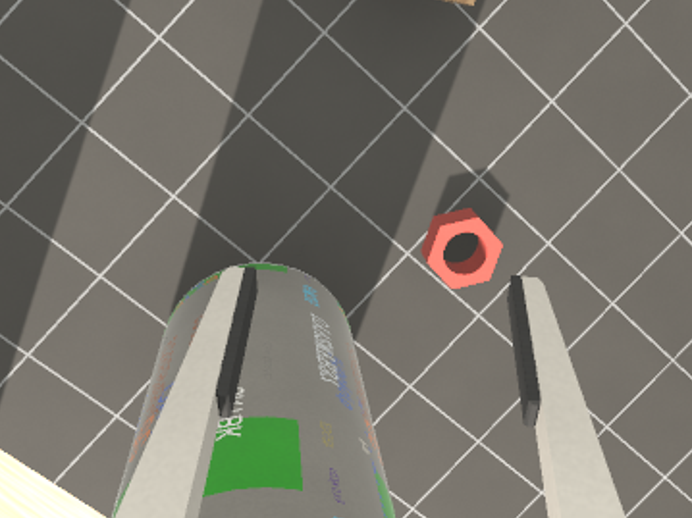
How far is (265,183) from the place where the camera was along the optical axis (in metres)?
0.226

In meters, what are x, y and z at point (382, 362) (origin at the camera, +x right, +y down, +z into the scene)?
(0.011, 0.031, 0.247)

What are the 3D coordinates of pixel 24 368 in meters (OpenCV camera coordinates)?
(-0.088, 0.030, 0.237)

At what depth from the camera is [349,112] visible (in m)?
0.221

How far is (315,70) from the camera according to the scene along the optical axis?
216 mm

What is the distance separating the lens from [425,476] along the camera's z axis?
0.859 ft

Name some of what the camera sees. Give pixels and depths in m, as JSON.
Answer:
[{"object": "can", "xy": [288, 484], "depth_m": 0.133}, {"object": "nut", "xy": [469, 266], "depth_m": 0.234}]

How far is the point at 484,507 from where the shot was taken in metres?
0.268

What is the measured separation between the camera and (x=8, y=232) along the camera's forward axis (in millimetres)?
224

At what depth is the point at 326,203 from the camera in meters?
0.229

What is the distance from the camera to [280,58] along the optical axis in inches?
8.45
